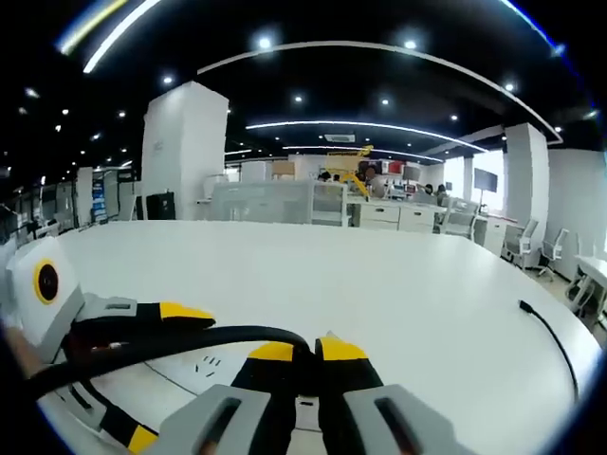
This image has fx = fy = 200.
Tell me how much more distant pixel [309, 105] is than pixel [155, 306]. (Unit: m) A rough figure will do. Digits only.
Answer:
3.6
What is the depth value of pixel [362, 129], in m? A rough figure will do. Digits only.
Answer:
4.8
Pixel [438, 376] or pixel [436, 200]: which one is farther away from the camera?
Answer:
pixel [436, 200]
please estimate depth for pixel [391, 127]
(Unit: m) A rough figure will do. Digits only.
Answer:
4.1
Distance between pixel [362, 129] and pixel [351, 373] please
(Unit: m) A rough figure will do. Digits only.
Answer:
5.9
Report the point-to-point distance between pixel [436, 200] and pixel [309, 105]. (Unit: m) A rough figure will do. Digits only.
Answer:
3.3
